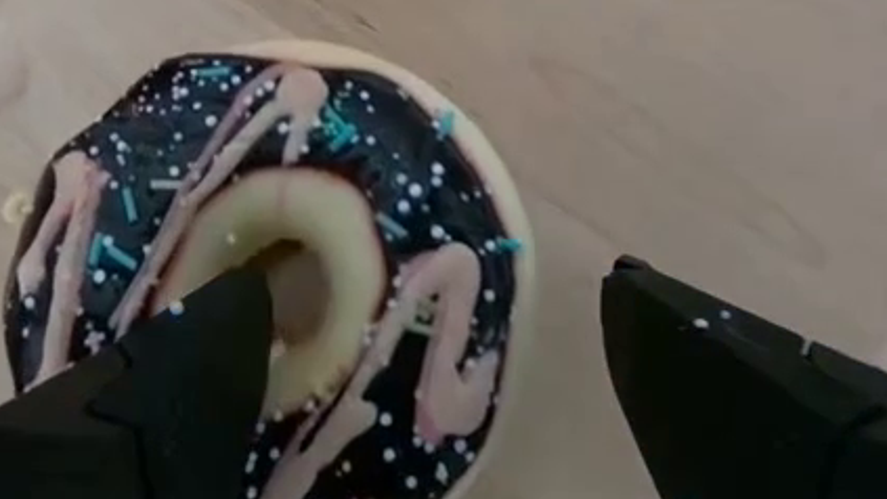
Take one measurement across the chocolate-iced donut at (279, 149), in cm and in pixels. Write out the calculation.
True size ~ 7.4 cm
Edges: (78, 137), (494, 423)
Size in the image = sqrt((494 - 78)**2 + (423 - 137)**2) = 505 px
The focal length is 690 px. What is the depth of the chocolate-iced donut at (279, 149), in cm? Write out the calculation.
Distance = focal length * true size / size in the image = 690 * 7.4 / 505 = 10.1 cm
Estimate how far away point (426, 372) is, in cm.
9.3
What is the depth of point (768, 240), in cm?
12.1
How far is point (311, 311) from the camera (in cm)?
10.1
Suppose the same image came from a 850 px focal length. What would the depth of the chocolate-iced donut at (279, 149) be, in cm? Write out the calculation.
Distance = focal length * true size / size in the image = 850 * 7.4 / 505 = 12.5 cm
